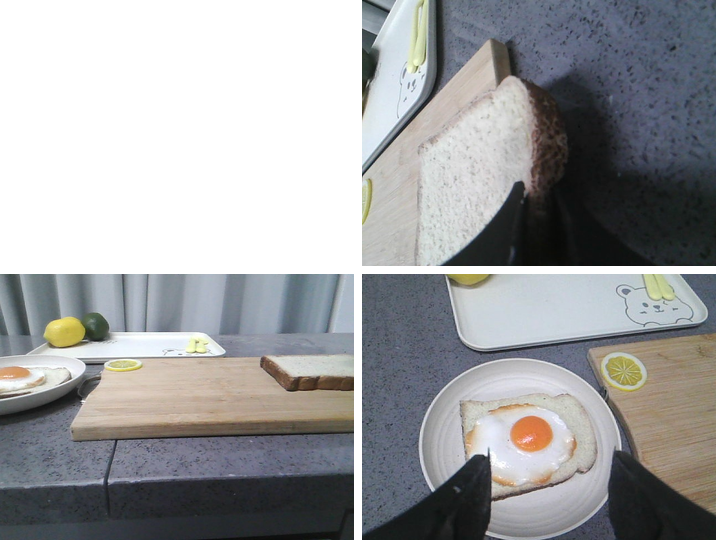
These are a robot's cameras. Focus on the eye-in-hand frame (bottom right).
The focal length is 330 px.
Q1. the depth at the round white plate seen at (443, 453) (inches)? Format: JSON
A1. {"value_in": 13.1}

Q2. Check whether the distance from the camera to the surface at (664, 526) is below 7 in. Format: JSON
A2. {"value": true}

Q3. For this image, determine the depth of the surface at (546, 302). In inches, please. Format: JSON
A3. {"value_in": 18.9}

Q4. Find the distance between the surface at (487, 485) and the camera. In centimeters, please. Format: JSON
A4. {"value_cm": 10.8}

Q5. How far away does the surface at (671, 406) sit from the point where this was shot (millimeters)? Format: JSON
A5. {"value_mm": 389}

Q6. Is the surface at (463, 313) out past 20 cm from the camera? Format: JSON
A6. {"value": true}

